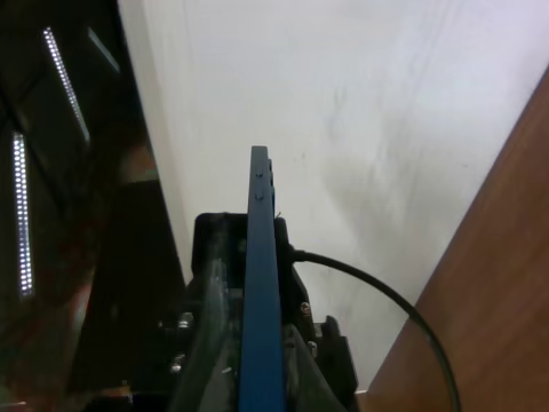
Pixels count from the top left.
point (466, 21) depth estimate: 0.319m.
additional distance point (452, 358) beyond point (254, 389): 0.482m.
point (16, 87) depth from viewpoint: 2.227m.
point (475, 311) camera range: 0.489m.
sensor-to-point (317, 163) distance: 0.410m.
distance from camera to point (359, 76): 0.344m.
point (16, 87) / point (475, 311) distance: 2.675m.
